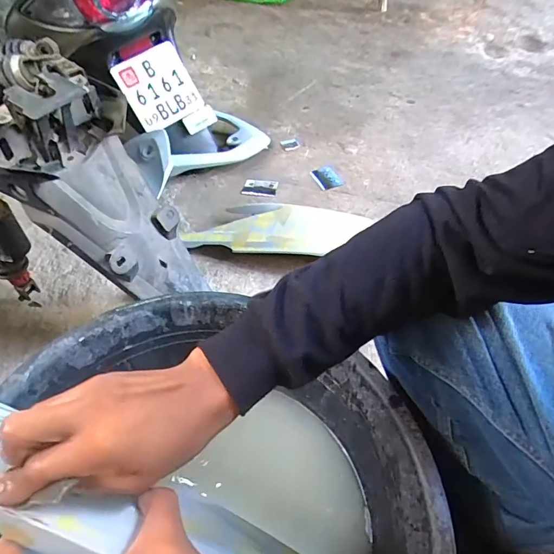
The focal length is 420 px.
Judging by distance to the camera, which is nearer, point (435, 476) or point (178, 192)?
point (435, 476)

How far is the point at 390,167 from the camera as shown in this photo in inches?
44.04

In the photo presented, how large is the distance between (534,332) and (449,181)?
31.50 inches

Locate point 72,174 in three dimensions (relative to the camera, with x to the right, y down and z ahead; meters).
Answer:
(-0.283, -0.141, 0.577)

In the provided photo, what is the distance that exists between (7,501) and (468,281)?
34.3 centimetres

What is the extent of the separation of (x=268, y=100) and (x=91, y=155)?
92.3cm

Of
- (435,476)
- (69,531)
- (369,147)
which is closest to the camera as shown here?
(69,531)

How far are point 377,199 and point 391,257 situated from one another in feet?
2.500

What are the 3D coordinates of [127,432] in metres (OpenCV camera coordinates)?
(-0.087, 0.091, 0.243)

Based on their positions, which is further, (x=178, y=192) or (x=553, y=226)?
(x=178, y=192)

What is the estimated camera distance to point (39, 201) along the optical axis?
0.556m

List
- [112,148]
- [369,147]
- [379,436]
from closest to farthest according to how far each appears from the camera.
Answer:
1. [379,436]
2. [112,148]
3. [369,147]

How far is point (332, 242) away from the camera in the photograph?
0.861 metres

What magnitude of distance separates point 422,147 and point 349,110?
276 mm

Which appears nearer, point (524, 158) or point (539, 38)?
point (524, 158)

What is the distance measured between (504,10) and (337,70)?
43.68 inches

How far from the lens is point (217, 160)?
1.093 metres

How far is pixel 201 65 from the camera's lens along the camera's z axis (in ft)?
4.900

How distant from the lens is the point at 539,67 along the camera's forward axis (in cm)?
154.4

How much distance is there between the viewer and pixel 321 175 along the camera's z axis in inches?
42.98

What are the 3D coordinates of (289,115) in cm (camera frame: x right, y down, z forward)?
(3.9, -49.5, 128.0)

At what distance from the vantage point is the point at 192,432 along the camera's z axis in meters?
0.272

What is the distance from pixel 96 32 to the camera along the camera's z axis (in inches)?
35.32
